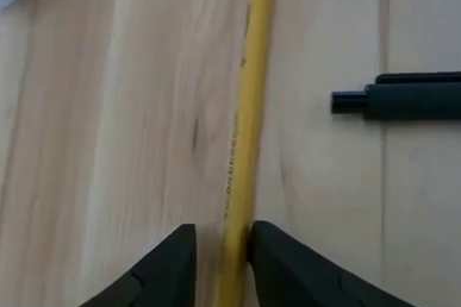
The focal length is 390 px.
Operator question: how far should I jog the arm left/right and up/down to center on the yellow pencil at column 240, row 146 in m?
About 0.003 m to the right and 0.027 m up.

Say whether the arm needs to shift left or right to align with the black pen at column 459, row 95.
I'd say right.

